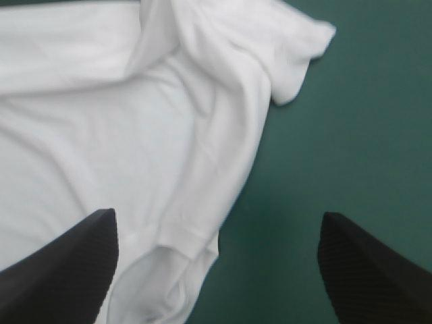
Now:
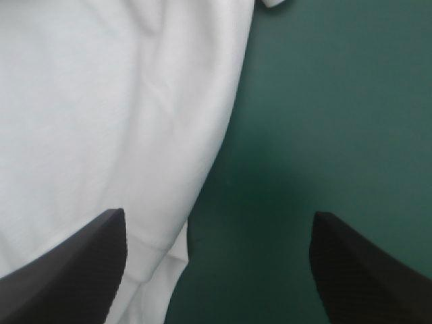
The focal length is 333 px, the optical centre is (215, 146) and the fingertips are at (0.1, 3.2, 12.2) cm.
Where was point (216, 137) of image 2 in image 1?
[244, 176]
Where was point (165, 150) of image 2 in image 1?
[209, 183]
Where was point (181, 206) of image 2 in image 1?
[219, 216]
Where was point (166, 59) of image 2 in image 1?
[213, 131]
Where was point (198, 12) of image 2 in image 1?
[235, 105]
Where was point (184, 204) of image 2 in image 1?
[221, 215]
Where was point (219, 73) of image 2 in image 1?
[247, 141]
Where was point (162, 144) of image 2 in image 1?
[207, 180]
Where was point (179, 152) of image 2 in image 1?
[219, 185]
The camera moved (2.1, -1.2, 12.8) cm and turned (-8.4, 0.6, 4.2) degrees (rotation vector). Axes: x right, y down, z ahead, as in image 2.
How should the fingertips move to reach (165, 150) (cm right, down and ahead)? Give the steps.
Match in image 1: (209, 183)
Lens distortion: small
Corrected for the turn = (209, 183) rotated by (8.4, -0.6, -4.2) degrees = (206, 135)
Parallax in x = 206 − 165 = 41 px
Pixels from centre = 206 − 215 = -9 px
Depth = (focal length × move right − pixels from centre × move ahead) / parallax = (333 × 2.1 − (-9) × 12.8) / 41 = (699.3 − (-115.2)) / 41 = 814.5 / 41 = 19.9 cm
Right of the camera = (x − centre x) × depth / focal length = (165 − 215) × 19.9 / 333 = -3.0 cm
Down from the camera = (y − centre y) × depth / focal length = (150 − 146) × 19.9 / 333 = 0.2 cm
Offset = (right, down, depth) − fingertips = (-3.0, 0.2, 19.9) − (0.1, 3.2, 12.2) = (-3.1, -3.0, 7.7) cm
Between the fingers? no
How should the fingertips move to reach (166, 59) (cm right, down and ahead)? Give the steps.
Match in image 1: (213, 131)
Lens distortion: small
Corrected for the turn = (213, 131) rotated by (8.4, -0.6, -4.2) degrees = (207, 82)
Parallax in x = 207 − 166 = 41 px
Pixels from centre = 207 − 215 = -8 px
Depth = (focal length × move right − pixels from centre × move ahead) / parallax = (333 × 2.1 − (-8) × 12.8) / 41 = (699.3 − (-102.4)) / 41 = 801.7 / 41 = 19.6 cm
Right of the camera = (x − centre x) × depth / focal length = (166 − 215) × 19.6 / 333 = -2.9 cm
Down from the camera = (y − centre y) × depth / focal length = (59 − 146) × 19.6 / 333 = -5.1 cm
Offset = (right, down, depth) − fingertips = (-2.9, -5.1, 19.6) − (0.1, 3.2, 12.2) = (-3.0, -8.3, 7.4) cm
Between the fingers? no
